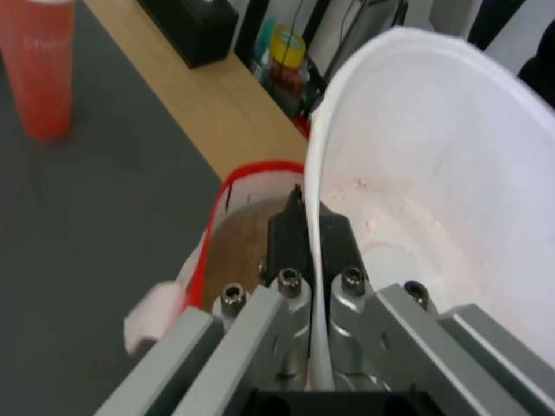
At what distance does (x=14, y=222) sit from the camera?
1.136 ft

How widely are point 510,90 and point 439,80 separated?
0.036m

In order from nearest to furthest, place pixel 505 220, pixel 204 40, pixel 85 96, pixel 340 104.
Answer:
1. pixel 340 104
2. pixel 505 220
3. pixel 85 96
4. pixel 204 40

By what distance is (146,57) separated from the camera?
0.580 meters

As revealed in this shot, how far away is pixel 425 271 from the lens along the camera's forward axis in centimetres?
18.7

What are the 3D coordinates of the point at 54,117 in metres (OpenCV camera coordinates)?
(-0.314, -0.095, 0.391)

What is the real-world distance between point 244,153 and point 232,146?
1.07 inches

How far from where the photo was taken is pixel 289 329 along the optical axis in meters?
0.087

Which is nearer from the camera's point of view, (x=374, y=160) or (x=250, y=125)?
(x=374, y=160)

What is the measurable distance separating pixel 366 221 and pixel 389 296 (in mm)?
117

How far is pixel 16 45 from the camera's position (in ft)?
1.029

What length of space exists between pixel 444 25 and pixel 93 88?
1.569 m

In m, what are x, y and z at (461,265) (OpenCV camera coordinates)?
(0.125, 0.030, 0.189)

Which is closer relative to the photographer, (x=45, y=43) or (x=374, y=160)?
(x=374, y=160)

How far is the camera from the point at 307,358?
9.9 centimetres

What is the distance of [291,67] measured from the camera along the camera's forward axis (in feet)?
3.068

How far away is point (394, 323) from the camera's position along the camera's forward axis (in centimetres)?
7.2
